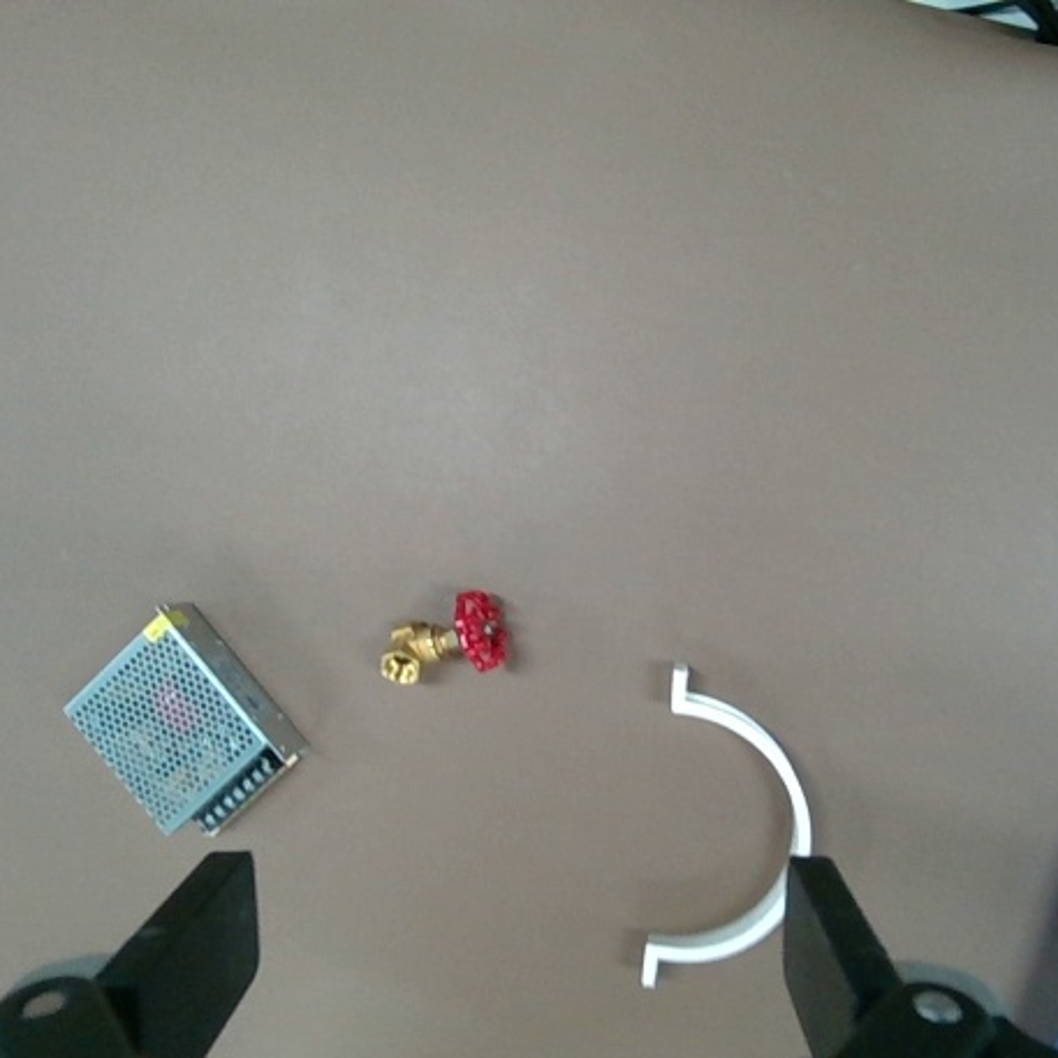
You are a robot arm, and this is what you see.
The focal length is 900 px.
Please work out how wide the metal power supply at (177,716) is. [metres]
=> 0.110 metres.
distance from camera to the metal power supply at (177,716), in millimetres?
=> 580 millimetres.
